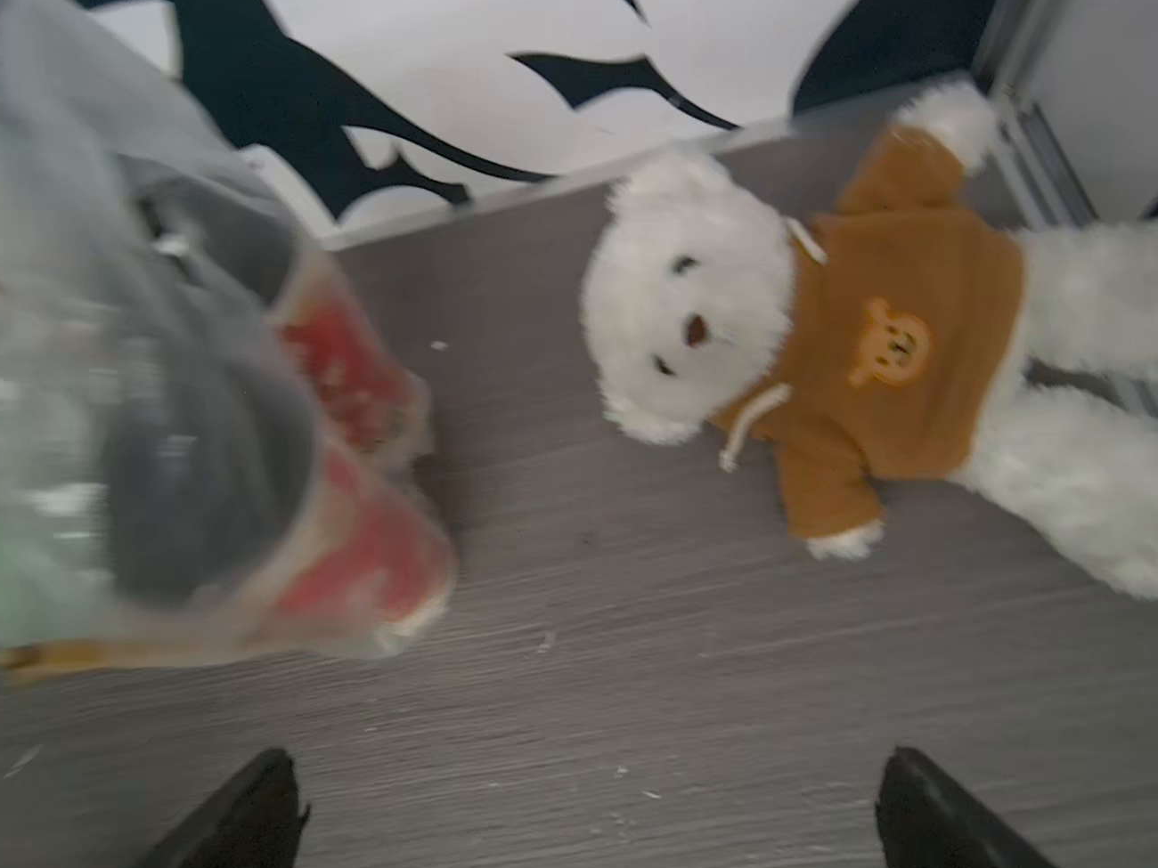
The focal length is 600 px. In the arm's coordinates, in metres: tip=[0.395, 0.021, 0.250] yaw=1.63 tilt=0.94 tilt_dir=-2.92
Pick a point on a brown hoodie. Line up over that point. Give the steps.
Brown hoodie: pixel (887, 339)
Going straight down, the gripper lands at: (706, 759)
Error right in the image ≈ 0.104 m
Error up in the image ≈ 0.170 m
Image right, in the arm's axes = (cos(yaw), sin(yaw)) = (cos(1.63), sin(1.63)) = (-0.059, 0.998)
Image up, in the arm's axes = (-sin(yaw), cos(yaw)) = (-0.998, -0.059)
Move = error right × image right + error up × image up = 0.104 × (-0.059, 0.998) + 0.170 × (-0.998, -0.059) = (-0.176, 0.094) m
Goal = tip + move = (0.395, 0.021) + (-0.176, 0.094) = (0.219, 0.115) m
Distance to move = √((-0.176)² + 0.094²) = 0.200 m
Lined up already (within 0.02 m)? 0.200 ≥ 0.02, so no
